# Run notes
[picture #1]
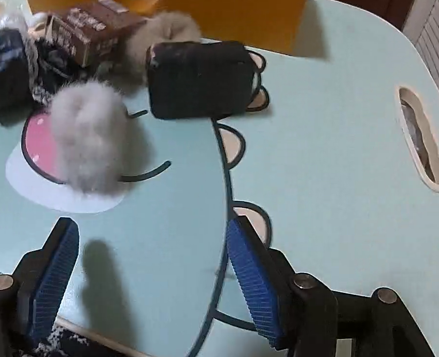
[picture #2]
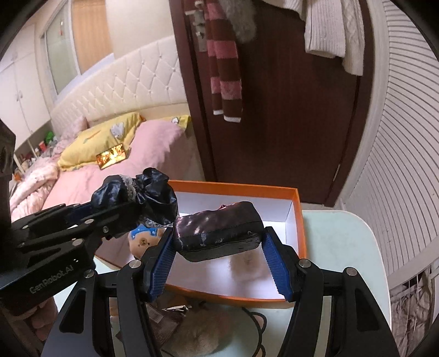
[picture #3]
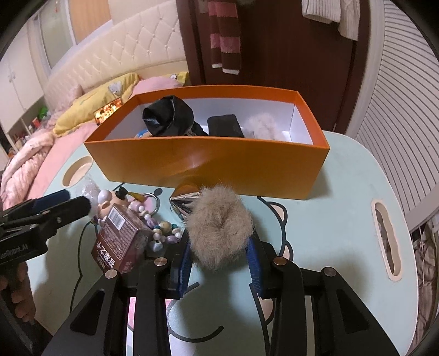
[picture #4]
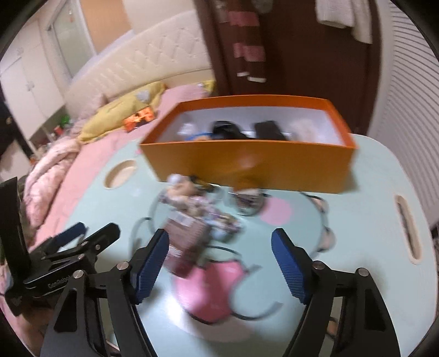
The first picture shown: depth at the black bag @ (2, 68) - 5 in
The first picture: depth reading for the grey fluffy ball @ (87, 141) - 5 in
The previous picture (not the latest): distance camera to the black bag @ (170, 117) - 6 in
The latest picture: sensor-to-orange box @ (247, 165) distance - 7 in
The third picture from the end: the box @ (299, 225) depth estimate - 6 in
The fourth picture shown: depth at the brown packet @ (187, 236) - 6 in
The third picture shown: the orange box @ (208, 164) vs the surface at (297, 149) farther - the orange box @ (208, 164)
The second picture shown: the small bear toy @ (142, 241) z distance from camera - 8 in
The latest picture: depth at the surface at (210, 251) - 6 in
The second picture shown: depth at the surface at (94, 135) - 26 in
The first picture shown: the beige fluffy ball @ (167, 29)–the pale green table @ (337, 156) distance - 5 in
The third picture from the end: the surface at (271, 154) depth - 31 in
